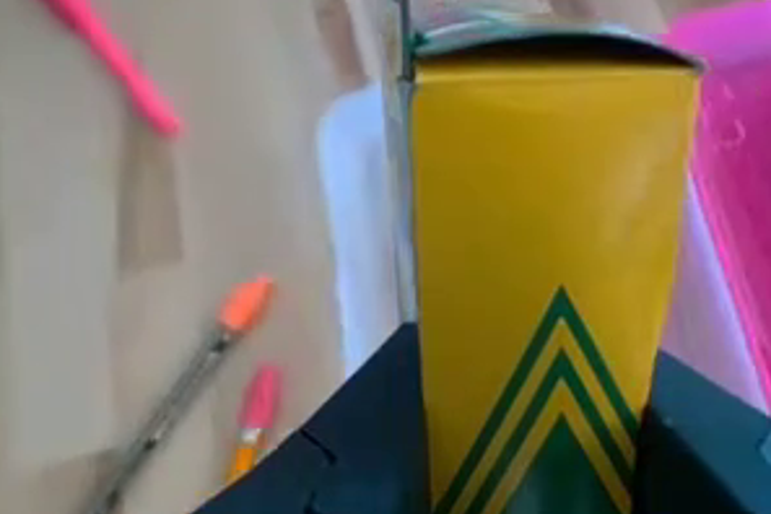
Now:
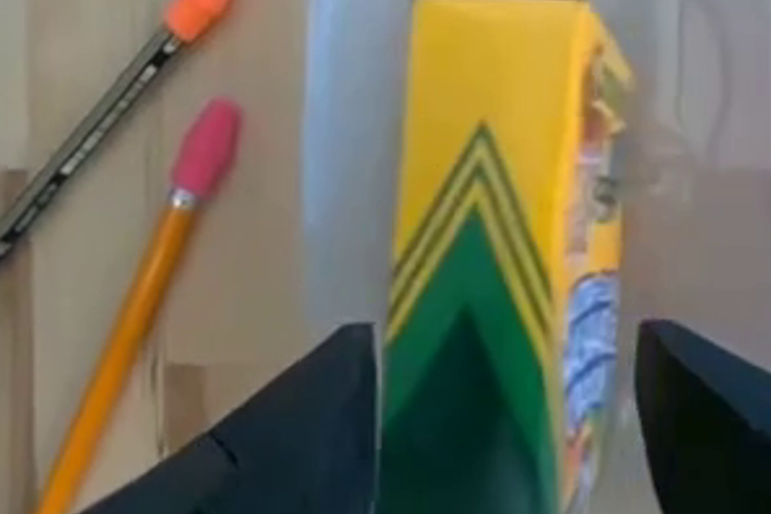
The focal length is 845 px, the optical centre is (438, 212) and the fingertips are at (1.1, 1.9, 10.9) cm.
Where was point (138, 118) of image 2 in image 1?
[204, 391]
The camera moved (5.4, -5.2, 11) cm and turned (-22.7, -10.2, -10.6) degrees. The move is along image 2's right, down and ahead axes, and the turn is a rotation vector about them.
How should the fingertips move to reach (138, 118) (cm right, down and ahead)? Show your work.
Match in image 1: (204, 391)
Lens distortion: small
With the camera's turn undone = (204, 391) rotated by (22.7, 10.2, 10.6) degrees = (363, 21)
Parallax in x = 363 - 138 = 225 px
Pixels from centre = 363 - 438 = -75 px
Depth = (focal length * move right - pixels from centre * move ahead) / parallax = (845 * 5.4 - (-75) * 11) / 225 = (4563 - (-825)) / 225 = 5388 / 225 = 23.9 cm
Right of the camera = (x - centre x) * depth / focal length = (138 - 438) * 23.9 / 845 = -8.5 cm
Down from the camera = (y - centre y) * depth / focal length = (118 - 212) * 23.9 / 845 = -2.7 cm
Offset = (right, down, depth) - fingertips = (-8.5, -2.7, 23.9) - (1.1, 1.9, 10.9) = (-9.6, -4.6, 13.0) cm
If I closed now, would that point be between the fingertips? no
